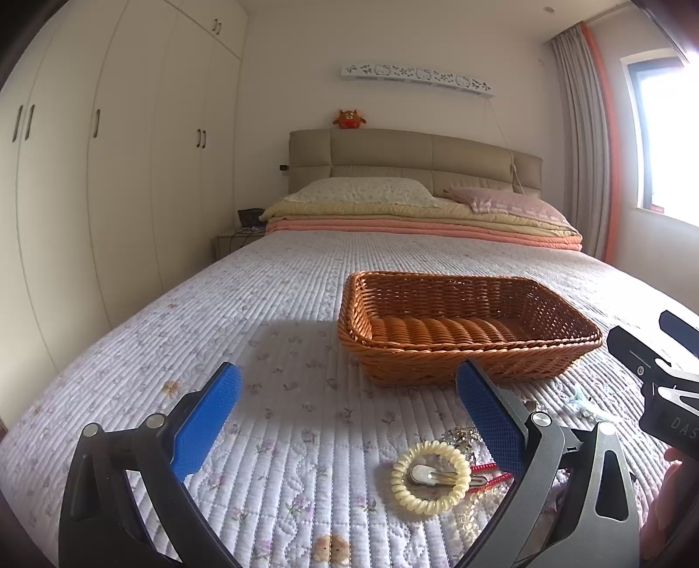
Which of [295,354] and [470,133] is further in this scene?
[470,133]

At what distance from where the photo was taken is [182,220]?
129.7 cm

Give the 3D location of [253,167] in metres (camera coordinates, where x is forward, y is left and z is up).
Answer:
(1.814, 0.737, 0.925)

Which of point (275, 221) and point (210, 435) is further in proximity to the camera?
point (275, 221)

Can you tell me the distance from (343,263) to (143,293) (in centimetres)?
104.9

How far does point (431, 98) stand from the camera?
1.556 metres

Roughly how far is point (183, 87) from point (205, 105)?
0.280m

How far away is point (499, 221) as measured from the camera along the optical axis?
114.3 cm

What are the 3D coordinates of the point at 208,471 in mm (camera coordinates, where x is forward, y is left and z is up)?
(137, 99, -128)

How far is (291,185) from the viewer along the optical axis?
1689 mm

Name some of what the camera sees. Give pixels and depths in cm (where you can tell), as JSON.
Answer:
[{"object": "cream coil hair tie", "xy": [430, 476]}, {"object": "quilt", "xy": [271, 315], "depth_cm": 37.4}, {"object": "red cord", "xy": [492, 474]}, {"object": "wicker basket", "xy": [463, 332], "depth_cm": 29.2}]

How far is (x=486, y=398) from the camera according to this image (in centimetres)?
7.9

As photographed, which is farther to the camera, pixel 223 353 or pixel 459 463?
pixel 223 353

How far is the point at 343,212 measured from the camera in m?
1.176

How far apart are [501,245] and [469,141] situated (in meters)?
0.992

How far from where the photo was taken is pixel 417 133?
1562 mm

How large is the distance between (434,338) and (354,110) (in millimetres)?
1870

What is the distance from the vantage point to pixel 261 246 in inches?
32.58
